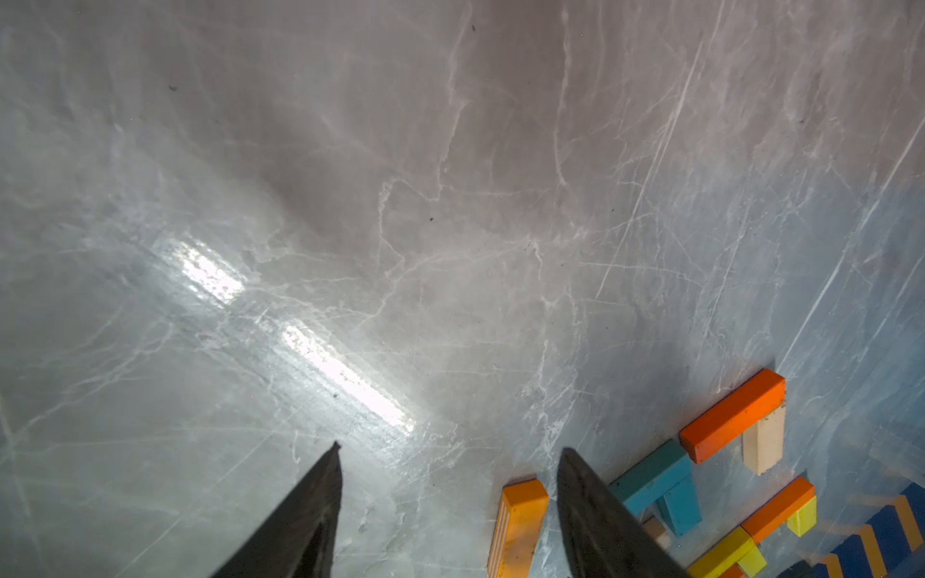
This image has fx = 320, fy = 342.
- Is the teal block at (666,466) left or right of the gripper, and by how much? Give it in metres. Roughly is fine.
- Should be 0.17 m to the right.
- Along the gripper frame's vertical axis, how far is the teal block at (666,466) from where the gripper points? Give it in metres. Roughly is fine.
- It's 0.14 m down in the gripper's frame.
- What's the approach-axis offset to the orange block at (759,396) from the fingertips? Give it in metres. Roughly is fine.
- That'd be 0.13 m.
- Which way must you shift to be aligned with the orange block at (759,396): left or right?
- right
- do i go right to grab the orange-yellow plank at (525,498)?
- yes
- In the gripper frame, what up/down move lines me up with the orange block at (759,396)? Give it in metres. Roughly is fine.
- Shift 0.10 m down.
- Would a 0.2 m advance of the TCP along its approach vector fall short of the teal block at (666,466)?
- no
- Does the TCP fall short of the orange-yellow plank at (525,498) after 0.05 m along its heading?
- yes
